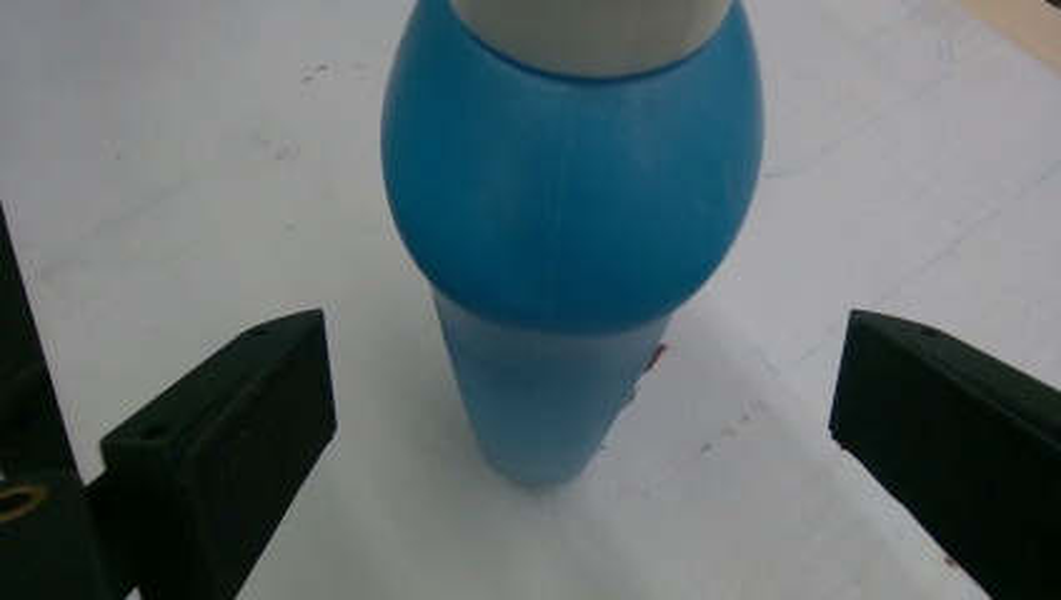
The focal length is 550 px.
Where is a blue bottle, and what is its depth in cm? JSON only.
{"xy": [569, 236], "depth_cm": 6.1}
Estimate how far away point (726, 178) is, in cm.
6.4
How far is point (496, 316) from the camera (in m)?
0.068
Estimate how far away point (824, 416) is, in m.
0.216
